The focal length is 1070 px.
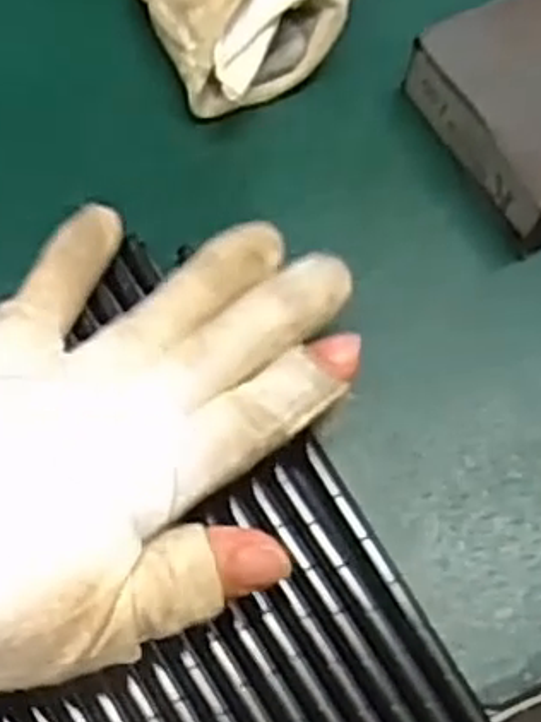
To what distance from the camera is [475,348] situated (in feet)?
1.073

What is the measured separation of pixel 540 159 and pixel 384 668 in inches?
6.07

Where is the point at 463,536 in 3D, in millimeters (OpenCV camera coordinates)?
(53, 49, 300)

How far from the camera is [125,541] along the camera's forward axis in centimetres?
24.2

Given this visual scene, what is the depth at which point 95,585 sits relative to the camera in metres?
0.235

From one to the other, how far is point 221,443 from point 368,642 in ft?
0.216

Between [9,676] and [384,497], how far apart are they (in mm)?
118

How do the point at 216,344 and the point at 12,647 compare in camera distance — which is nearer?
the point at 12,647

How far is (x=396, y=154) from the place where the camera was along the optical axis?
1.147ft

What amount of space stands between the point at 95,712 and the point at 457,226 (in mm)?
183

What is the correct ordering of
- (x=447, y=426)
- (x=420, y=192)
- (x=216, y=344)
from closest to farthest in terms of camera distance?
1. (x=216, y=344)
2. (x=447, y=426)
3. (x=420, y=192)

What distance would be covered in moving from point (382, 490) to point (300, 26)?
0.488 ft

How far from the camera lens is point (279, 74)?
1.152 feet

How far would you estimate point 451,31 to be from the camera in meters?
0.343

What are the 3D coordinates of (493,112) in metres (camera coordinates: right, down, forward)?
(0.064, -0.071, 0.331)

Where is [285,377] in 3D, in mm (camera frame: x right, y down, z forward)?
(4, 5, 283)

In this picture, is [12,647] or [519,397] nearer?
[12,647]

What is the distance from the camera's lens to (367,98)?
35.7 cm

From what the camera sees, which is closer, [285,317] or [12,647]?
[12,647]

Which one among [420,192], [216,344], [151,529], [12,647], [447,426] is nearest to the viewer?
[12,647]

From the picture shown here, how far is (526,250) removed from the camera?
0.340m

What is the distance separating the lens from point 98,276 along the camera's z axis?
306 mm

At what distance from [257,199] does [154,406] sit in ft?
0.313
